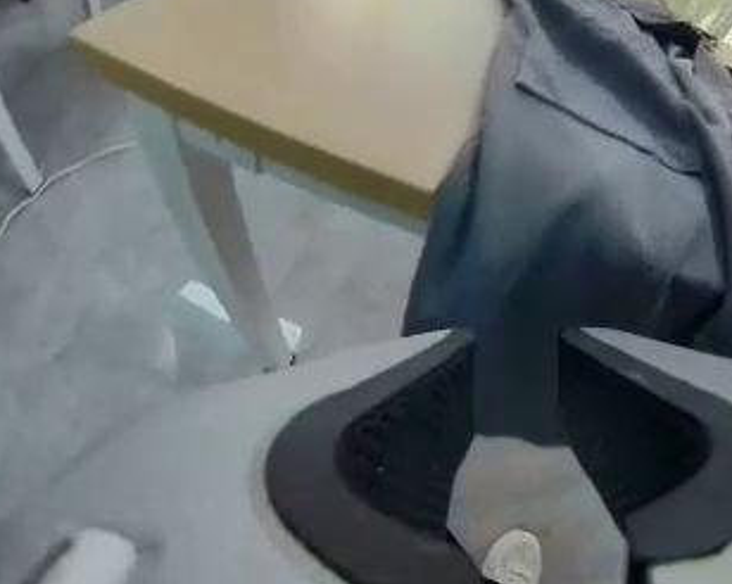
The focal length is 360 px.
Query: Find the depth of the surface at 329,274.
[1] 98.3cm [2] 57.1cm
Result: 1
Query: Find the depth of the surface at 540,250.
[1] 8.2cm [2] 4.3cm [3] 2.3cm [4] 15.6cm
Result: 4
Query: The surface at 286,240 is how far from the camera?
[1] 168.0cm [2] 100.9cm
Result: 2
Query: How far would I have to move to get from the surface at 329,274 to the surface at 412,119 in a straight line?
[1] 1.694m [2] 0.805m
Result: 2
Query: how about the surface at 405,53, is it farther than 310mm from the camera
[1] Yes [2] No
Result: 2
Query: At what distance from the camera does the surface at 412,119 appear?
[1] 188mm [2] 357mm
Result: 1
